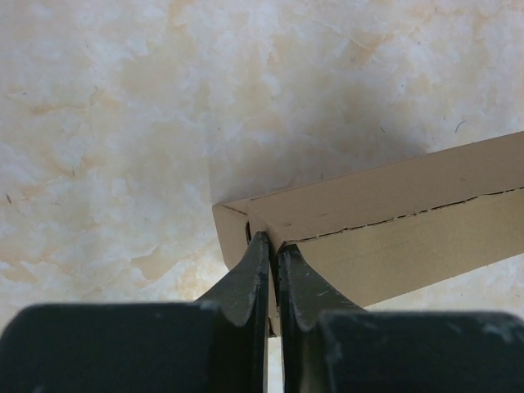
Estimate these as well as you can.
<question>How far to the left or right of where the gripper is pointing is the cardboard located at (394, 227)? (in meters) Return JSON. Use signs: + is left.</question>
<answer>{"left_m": -0.06}</answer>
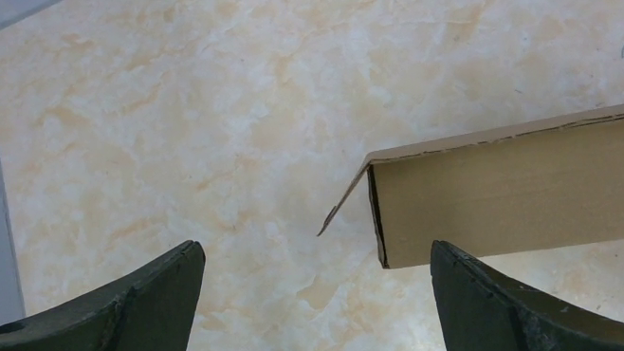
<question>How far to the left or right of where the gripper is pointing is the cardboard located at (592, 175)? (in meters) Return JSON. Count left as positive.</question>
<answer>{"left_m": -0.14}</answer>
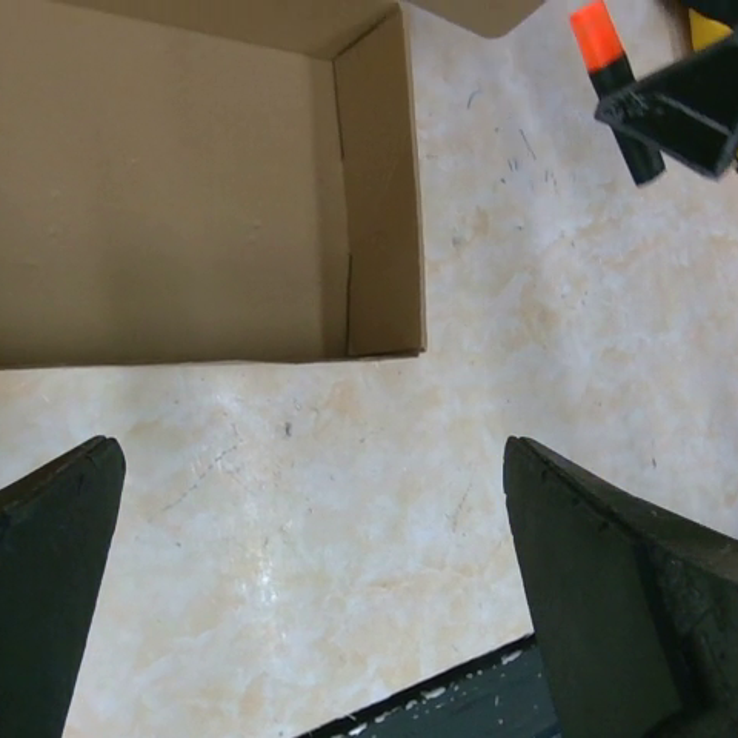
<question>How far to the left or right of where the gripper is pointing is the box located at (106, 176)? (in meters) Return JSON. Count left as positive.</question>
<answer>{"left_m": 0.10}</answer>
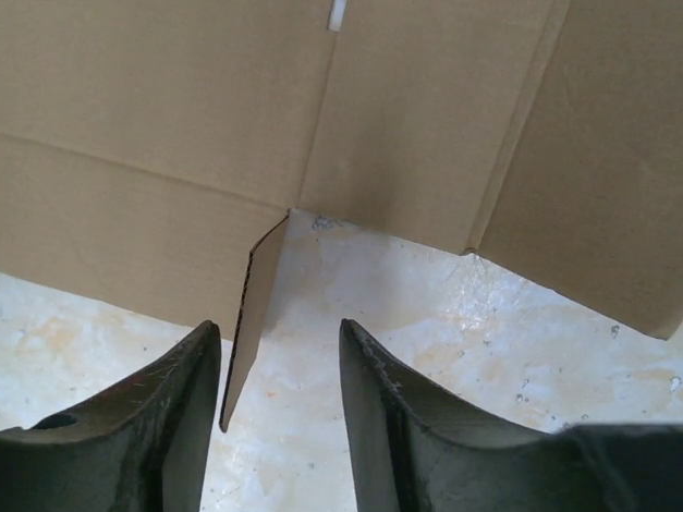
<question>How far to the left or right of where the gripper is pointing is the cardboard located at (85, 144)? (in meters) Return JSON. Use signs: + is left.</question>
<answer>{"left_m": 0.08}</answer>
